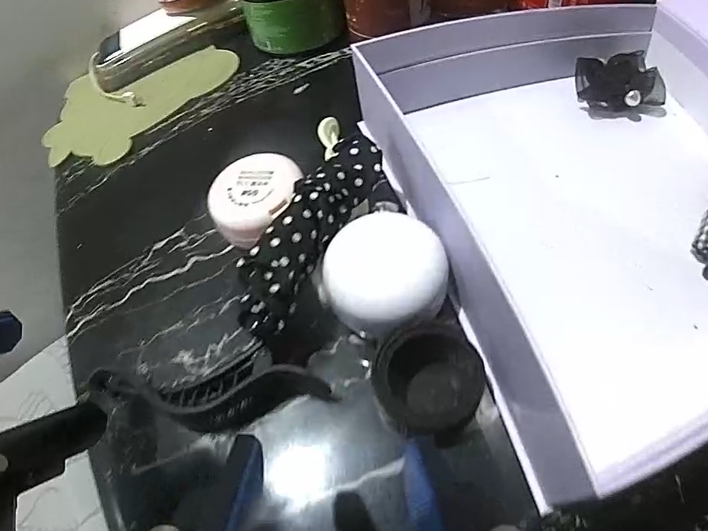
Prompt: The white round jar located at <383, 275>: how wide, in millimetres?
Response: It measures about 48mm.

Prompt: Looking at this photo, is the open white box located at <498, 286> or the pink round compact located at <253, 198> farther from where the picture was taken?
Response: The pink round compact, I'd say.

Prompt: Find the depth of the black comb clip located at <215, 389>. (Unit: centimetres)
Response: About 18.8cm.

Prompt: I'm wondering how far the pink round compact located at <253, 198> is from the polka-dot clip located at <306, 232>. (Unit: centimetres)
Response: Around 3.9cm.

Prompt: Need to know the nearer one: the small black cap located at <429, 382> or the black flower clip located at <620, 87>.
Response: The closer one is the small black cap.

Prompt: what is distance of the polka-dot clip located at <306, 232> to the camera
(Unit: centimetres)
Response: Roughly 18.0cm from the viewpoint.

